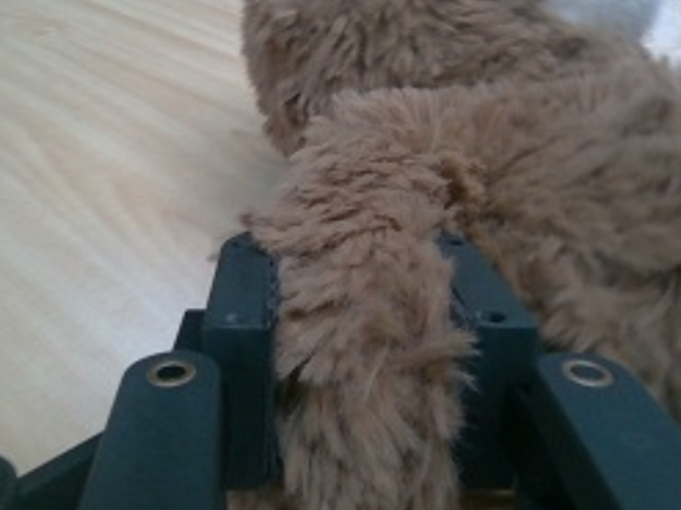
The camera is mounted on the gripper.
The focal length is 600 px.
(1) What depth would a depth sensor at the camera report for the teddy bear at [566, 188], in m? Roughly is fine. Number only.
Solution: 0.11
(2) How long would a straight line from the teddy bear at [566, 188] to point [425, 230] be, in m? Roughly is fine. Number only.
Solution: 0.03
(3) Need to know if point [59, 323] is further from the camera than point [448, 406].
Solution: Yep
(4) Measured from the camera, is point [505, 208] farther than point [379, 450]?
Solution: Yep
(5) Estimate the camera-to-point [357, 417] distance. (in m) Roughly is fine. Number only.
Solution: 0.08
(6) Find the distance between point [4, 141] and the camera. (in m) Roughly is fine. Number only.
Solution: 0.28
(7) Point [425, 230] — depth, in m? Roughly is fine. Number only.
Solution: 0.10
